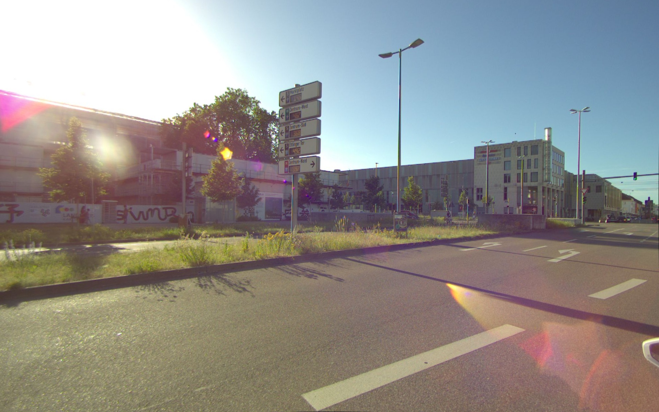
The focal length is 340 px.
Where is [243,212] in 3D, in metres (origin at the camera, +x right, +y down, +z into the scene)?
(-12.40, 0.54, 47.56)

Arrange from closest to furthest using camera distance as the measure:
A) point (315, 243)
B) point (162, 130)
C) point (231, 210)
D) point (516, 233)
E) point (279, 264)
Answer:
point (279, 264) → point (315, 243) → point (516, 233) → point (231, 210) → point (162, 130)

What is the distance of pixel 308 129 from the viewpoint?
10.9m

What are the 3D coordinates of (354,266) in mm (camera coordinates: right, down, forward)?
(530, 1293, 7886)

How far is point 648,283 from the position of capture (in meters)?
7.03

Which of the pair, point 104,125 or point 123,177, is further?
point 104,125

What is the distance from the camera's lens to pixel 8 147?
128ft

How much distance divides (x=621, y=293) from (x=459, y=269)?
2.89 meters

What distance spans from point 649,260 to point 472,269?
6640 millimetres

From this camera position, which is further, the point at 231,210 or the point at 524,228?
the point at 231,210

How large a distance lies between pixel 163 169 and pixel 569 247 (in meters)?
41.6

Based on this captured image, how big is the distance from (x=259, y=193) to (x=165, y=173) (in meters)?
12.6

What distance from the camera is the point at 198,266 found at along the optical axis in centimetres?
708

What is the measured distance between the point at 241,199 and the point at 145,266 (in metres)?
40.1

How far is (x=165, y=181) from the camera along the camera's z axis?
45.0 meters

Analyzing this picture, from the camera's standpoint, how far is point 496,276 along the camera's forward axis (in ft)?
23.9

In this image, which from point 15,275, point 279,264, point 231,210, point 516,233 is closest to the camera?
point 15,275

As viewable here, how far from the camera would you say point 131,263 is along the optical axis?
6.66 metres

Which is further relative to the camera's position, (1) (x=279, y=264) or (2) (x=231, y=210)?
(2) (x=231, y=210)

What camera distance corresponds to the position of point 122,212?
33687 millimetres

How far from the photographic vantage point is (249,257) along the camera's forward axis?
820 centimetres

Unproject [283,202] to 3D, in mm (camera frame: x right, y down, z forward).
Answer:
(-7842, -877, 54580)

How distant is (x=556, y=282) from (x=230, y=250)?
303 inches
